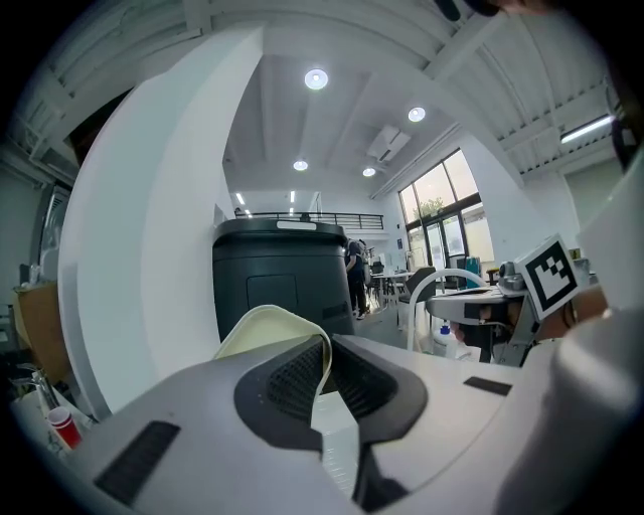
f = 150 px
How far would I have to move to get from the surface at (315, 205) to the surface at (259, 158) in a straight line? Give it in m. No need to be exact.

~2.90 m

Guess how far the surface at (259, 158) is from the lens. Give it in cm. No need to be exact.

~477 cm

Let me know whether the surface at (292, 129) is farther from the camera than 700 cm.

no

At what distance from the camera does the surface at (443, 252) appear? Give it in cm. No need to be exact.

~438 cm

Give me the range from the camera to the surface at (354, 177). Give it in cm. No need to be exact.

~613 cm

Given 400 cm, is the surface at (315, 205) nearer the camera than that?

no

